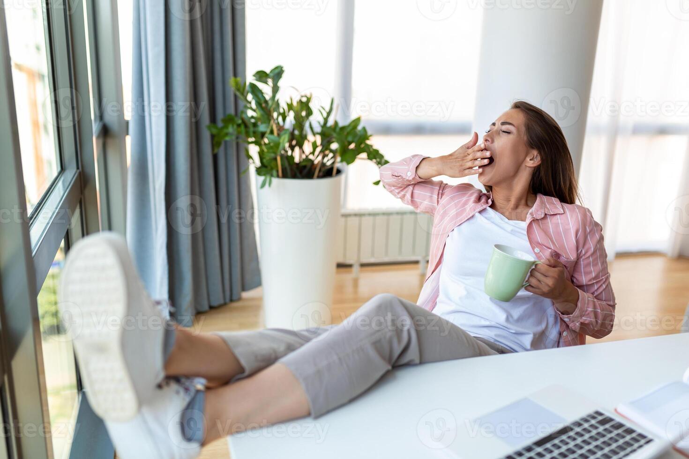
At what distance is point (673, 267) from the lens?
3783 millimetres

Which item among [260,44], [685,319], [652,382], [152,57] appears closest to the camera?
[652,382]

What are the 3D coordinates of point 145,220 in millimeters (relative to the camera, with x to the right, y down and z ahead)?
(-853, -39, 2641)

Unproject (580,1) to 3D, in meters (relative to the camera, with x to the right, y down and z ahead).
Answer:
(0.81, -0.79, 2.12)

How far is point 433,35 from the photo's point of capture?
3316 millimetres

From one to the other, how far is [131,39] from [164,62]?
16 cm

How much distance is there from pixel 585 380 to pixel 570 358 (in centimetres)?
9

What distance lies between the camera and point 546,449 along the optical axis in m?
0.93

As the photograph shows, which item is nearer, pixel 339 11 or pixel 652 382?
pixel 652 382

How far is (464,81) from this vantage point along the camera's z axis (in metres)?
3.45

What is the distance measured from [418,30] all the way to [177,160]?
4.95 ft

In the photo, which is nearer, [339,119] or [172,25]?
[172,25]

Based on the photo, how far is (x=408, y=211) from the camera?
348cm

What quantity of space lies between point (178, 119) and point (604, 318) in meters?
1.80

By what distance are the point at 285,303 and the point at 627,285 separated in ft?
6.65

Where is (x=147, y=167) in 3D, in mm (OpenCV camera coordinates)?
(-818, -259, 2564)

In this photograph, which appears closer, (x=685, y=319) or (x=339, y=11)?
(x=685, y=319)

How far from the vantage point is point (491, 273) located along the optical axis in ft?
4.33

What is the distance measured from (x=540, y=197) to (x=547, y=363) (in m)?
0.59

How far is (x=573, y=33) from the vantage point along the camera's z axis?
215 centimetres

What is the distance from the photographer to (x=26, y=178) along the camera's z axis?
1379 mm

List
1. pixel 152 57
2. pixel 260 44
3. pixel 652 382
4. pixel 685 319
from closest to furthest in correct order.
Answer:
pixel 652 382 < pixel 685 319 < pixel 152 57 < pixel 260 44

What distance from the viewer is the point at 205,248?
113 inches
